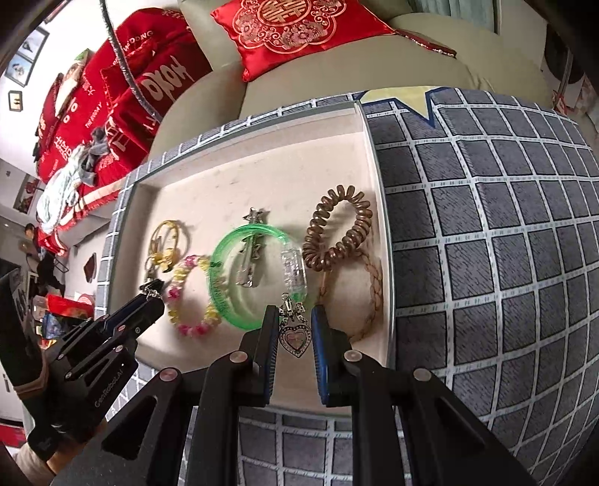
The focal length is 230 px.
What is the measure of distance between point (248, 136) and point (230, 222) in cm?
8.1

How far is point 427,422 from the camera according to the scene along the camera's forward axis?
4.3 centimetres

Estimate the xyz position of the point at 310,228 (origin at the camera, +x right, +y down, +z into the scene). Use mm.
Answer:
(12, -18, 152)

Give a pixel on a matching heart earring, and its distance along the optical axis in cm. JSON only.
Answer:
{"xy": [296, 338], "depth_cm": 12.2}

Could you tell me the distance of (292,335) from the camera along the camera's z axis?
0.123m

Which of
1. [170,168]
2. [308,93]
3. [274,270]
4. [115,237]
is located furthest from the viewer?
[308,93]

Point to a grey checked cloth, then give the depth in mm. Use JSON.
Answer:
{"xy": [487, 232], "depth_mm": 117}

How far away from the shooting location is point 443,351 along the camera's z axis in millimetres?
112

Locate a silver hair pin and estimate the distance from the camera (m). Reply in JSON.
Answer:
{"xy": [253, 258], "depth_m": 0.173}

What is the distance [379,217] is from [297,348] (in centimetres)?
9.5

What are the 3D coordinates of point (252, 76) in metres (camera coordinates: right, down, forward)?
(-0.106, -0.462, 0.455)

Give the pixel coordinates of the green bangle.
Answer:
(251, 277)

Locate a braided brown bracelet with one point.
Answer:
(369,292)

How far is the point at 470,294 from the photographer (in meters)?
0.114

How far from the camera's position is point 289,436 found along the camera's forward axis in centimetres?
13.1

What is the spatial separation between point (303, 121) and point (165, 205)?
0.626 ft

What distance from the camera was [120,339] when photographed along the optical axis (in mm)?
124

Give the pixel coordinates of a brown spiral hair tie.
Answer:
(339, 228)

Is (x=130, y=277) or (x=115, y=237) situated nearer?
(x=130, y=277)

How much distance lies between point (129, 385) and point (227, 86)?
2.171 ft

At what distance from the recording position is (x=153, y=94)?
1.839 ft

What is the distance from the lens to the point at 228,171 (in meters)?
0.216

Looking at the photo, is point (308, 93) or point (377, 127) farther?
point (308, 93)
